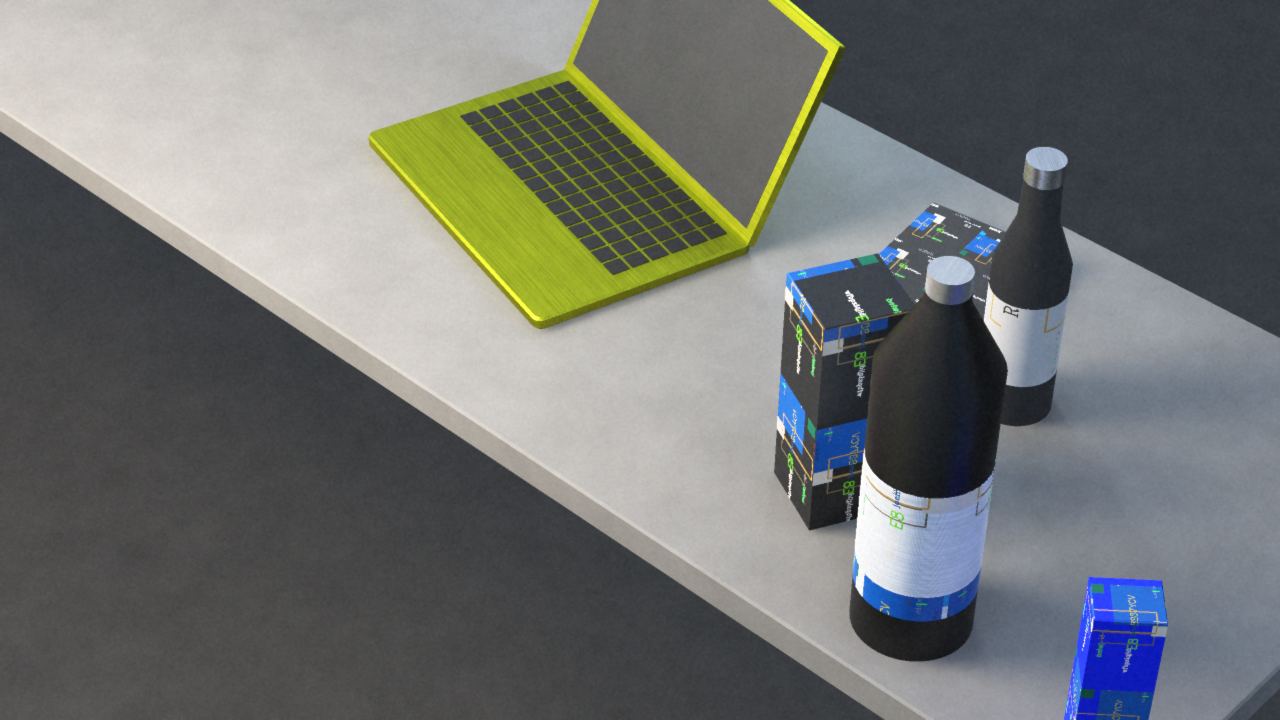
How far is the spot at column 47, row 349 from where the picture was taken? Tell me briefly.
About 3.08 m from the camera.

How far is the box at column 830, row 381 from where the picture was taken? Tell me briefly.
About 1.81 m from the camera.

How far is the spot at column 669, row 416 from where the picture was taken? Tell me briefly.
About 2.00 m from the camera.

